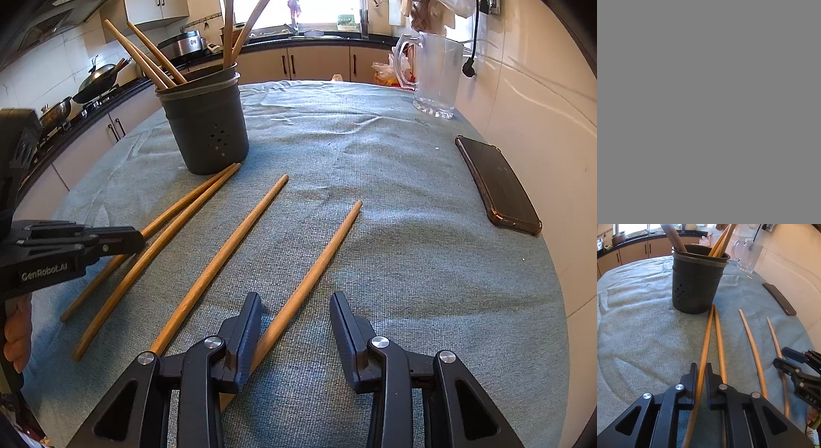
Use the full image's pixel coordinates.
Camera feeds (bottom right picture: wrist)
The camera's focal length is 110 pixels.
Operator: What distance is the dark utensil cup at (697, 282) from the camera at? Round it.
Robot: 12 centimeters
Operator: What's the depth to the point at (660, 284)? Round it.
Robot: 21 centimeters
Operator: From the viewpoint of this shot, is the point at (681, 282) under 16 centimeters away? (Y/N)
Robot: Y
Operator: What is the distance between the point at (660, 284) and the dark utensil cup at (697, 282), measured point to point? Round it.
Robot: 14 centimeters
Operator: Which one is closer up, the point at (784, 312) or the point at (663, 306)?
Robot: the point at (663, 306)
